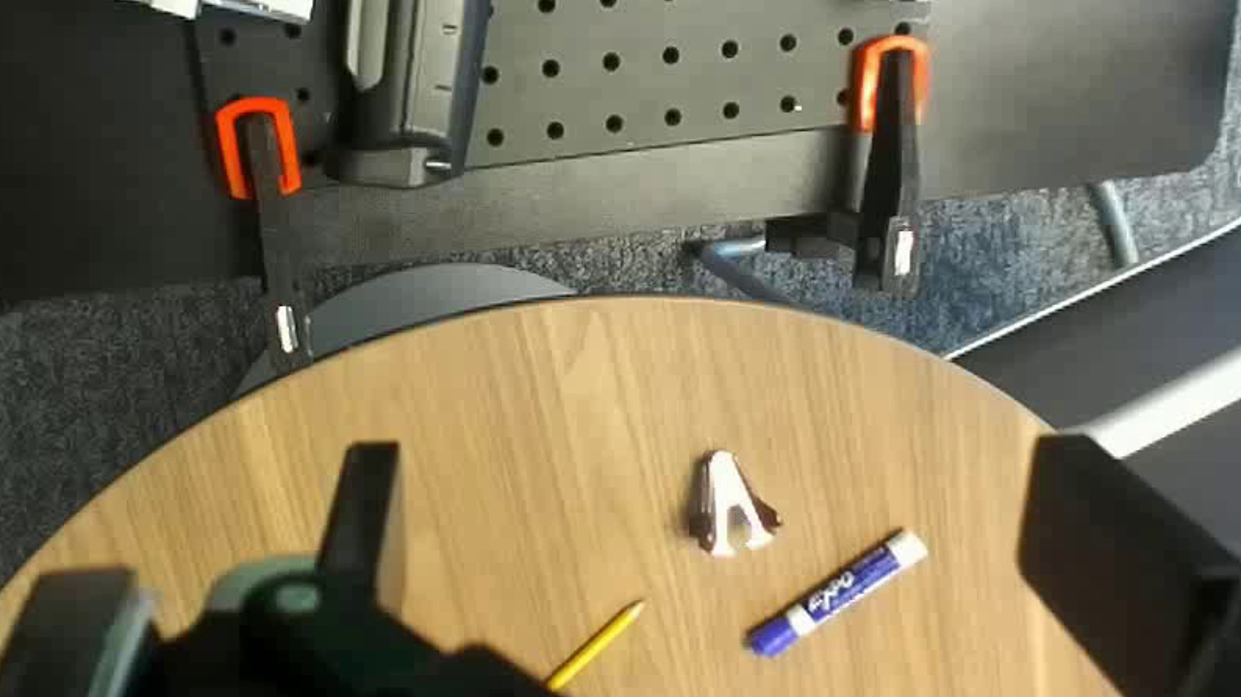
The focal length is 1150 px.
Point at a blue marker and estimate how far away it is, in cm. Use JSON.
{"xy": [865, 575], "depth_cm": 72.8}
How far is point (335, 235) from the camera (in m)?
0.489
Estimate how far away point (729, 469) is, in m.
0.681
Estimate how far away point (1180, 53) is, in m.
0.532
